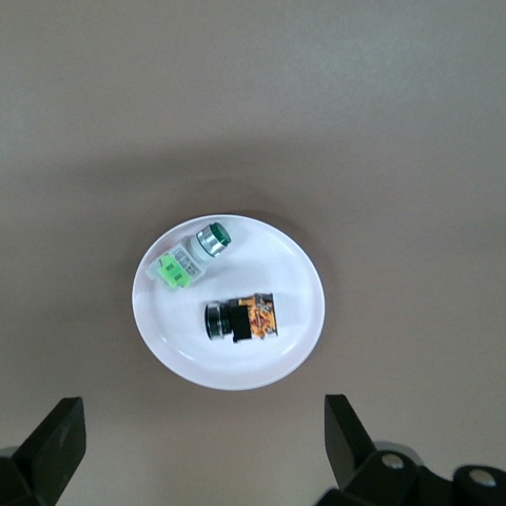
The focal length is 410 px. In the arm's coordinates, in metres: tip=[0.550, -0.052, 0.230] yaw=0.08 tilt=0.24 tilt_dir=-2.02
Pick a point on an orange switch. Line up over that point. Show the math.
Orange switch: pixel (242, 318)
Spot straight below the gripper: (246, 240)
Error right in the image ~ -0.002 m
Error up in the image ~ -0.069 m
Image right, in the arm's axes = (cos(yaw), sin(yaw)) = (cos(0.08), sin(0.08)) = (0.997, 0.080)
Image up, in the arm's axes = (-sin(yaw), cos(yaw)) = (-0.080, 0.997)
Move = error right * image right + error up * image up = -0.002 * (0.997, 0.080) + (-0.069) * (-0.080, 0.997) = (0.004, -0.069) m
Target = tip + move = (0.550, -0.052) + (0.004, -0.069) = (0.554, -0.121) m
Distance to move = sqrt(0.004**2 + (-0.069)**2) = 0.069 m
Lined up already (within 0.02 m)? 0.069 >= 0.02, so no
